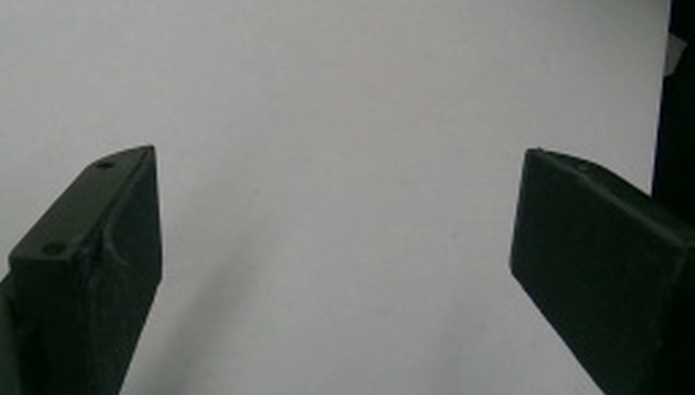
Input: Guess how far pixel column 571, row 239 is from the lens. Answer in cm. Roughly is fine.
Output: 10
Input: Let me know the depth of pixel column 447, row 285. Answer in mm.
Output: 190
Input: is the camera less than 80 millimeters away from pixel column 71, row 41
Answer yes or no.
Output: No
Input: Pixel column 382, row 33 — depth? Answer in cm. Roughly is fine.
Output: 24
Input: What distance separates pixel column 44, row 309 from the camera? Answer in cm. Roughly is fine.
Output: 7
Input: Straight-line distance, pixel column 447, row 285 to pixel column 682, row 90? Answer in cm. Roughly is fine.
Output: 18
